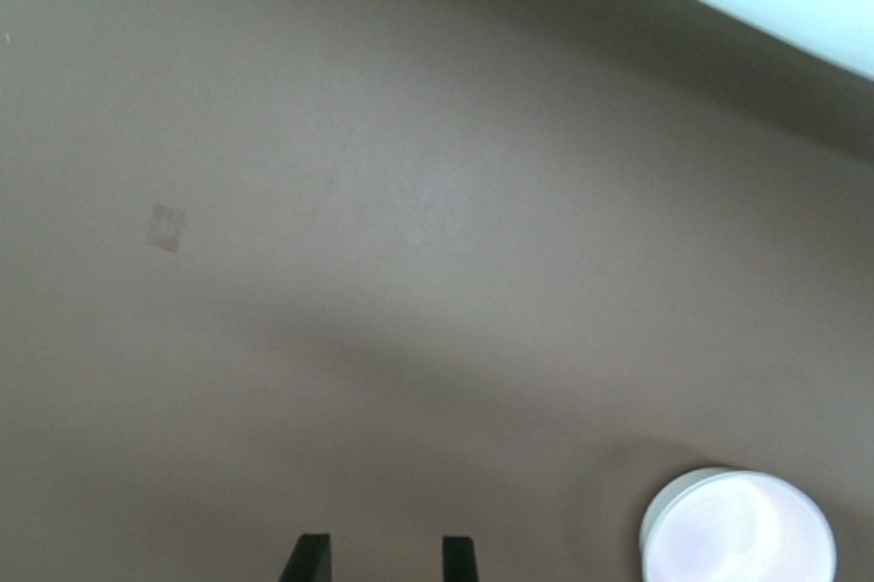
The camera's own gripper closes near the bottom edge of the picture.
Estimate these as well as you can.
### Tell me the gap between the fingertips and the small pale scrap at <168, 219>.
0.355 meters.

